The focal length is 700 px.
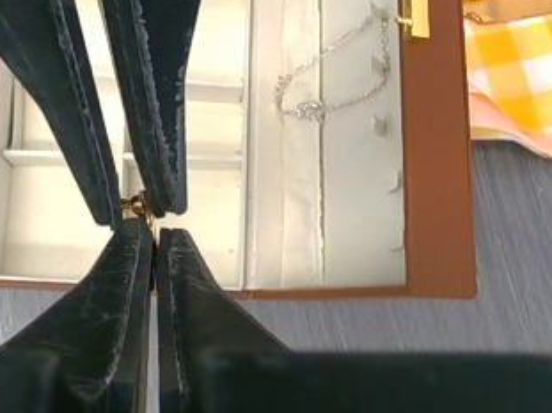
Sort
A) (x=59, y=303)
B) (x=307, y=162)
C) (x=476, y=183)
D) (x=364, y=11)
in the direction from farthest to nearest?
(x=476, y=183)
(x=307, y=162)
(x=364, y=11)
(x=59, y=303)

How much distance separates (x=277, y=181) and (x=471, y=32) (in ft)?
0.654

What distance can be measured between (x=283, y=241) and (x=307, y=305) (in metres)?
0.078

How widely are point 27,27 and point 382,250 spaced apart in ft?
0.788

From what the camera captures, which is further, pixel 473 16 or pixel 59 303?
pixel 473 16

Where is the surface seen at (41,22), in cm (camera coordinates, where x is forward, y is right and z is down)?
(9.6, -3.4, -2.7)

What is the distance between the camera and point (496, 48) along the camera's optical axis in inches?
20.36

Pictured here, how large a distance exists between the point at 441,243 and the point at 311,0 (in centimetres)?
19.2

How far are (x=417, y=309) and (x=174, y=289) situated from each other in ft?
1.333

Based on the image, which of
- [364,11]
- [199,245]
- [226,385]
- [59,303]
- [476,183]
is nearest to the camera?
[226,385]

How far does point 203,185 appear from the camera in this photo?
479 mm

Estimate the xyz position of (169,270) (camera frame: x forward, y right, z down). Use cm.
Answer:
(11.3, -1.7, 1.0)

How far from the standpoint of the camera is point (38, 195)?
46.4 cm

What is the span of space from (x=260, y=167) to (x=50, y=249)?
15.5 cm

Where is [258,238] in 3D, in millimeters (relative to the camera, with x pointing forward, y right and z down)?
(428, -12, 19)

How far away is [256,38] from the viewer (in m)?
0.448

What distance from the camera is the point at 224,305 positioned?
0.326ft

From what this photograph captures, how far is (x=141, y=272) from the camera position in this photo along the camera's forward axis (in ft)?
0.383

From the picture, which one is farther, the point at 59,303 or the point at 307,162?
the point at 307,162

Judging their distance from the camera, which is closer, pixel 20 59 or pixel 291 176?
pixel 20 59

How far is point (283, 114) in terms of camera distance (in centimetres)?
42.7

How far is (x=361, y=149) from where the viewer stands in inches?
13.45

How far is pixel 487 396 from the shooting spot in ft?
0.118
